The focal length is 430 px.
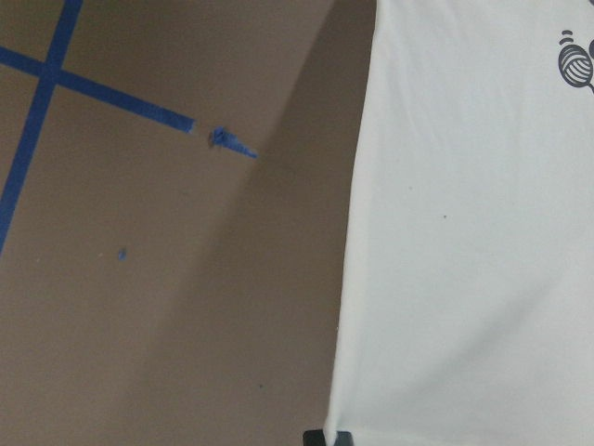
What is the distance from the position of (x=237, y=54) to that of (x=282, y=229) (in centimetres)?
12.1

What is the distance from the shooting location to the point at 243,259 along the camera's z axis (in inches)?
11.99

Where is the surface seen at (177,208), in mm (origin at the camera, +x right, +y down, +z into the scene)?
(-82, -12, 295)

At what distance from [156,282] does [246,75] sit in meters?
0.153

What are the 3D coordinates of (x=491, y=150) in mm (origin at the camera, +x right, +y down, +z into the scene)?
(136, -53, 302)

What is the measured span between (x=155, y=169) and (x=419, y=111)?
18.3cm

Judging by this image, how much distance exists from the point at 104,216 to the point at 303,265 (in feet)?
0.456

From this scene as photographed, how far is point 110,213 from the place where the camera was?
0.949 ft

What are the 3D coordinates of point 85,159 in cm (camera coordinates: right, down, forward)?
(-13.9, -4.3, 28.3)

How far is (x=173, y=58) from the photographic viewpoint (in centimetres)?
28.3

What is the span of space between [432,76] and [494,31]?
0.179ft

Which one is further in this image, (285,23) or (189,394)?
(189,394)

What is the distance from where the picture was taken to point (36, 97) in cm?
27.3

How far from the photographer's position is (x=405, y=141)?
0.960 feet

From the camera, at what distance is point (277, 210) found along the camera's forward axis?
0.997 feet

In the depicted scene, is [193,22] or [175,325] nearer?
[193,22]

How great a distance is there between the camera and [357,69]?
296mm

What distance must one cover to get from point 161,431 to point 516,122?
1.106ft

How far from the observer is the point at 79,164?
11.12 inches

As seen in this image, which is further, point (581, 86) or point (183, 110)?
point (581, 86)

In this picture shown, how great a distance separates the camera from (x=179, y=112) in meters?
0.288
